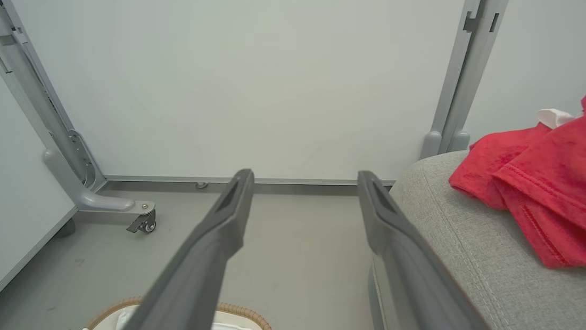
(1) How far is the seat at (x=466, y=263) to the spot at pixel (x=293, y=258)?
A) 43.7 cm
B) 80.1 cm
Solution: A)
(2) depth of the spot at pixel (x=293, y=258)
A) 63.4 cm
B) 94.9 cm
Solution: A)
(3) depth of the seat at (x=466, y=263)
A) 25.1 cm
B) 13.8 cm
C) 7.6 cm
Solution: A)
